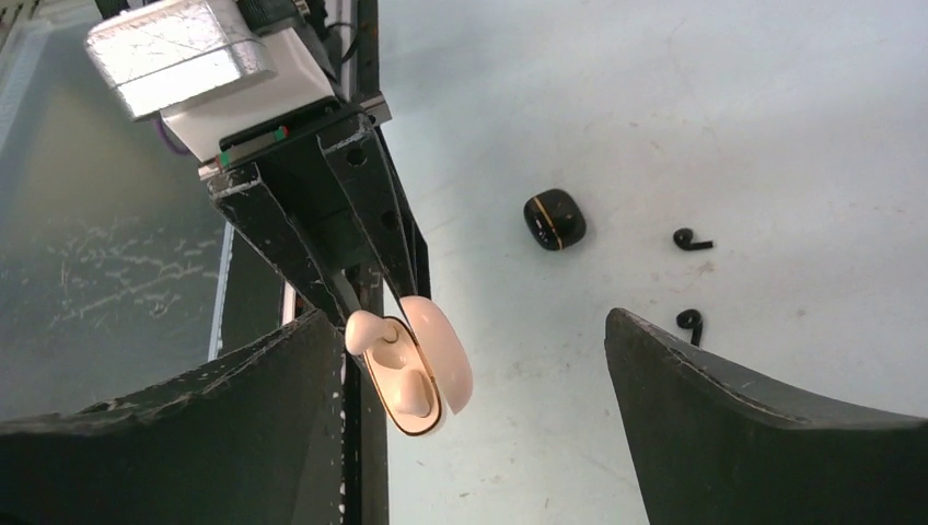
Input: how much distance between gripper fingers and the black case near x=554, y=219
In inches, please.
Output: approx 10.0 inches
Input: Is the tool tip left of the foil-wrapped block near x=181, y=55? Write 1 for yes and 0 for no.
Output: 0
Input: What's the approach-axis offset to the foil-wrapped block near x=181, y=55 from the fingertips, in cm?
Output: Around 4.5 centimeters forward.
